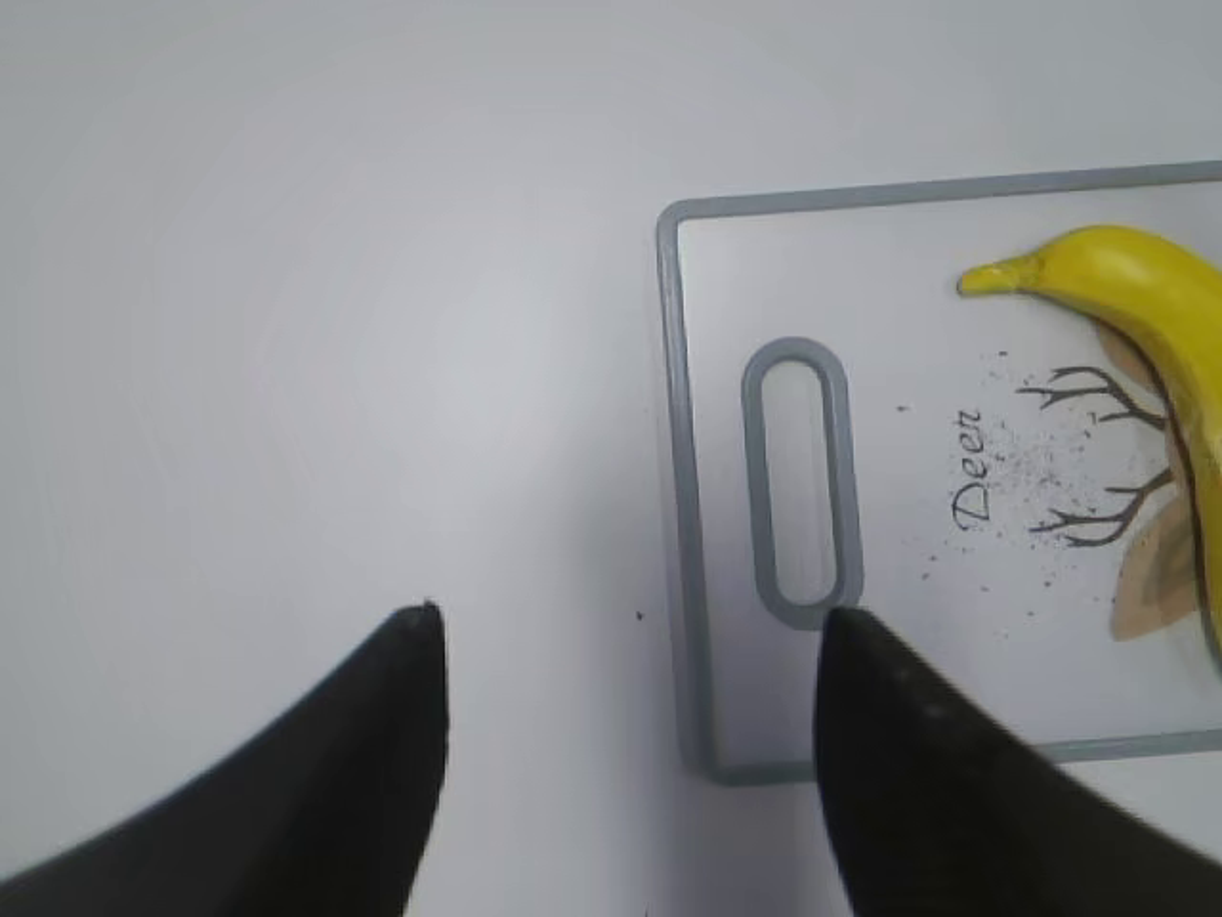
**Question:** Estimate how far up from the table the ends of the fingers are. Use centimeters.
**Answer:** 24.3

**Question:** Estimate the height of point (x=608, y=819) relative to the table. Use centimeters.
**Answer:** 0.0

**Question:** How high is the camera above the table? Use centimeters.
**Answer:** 36.3

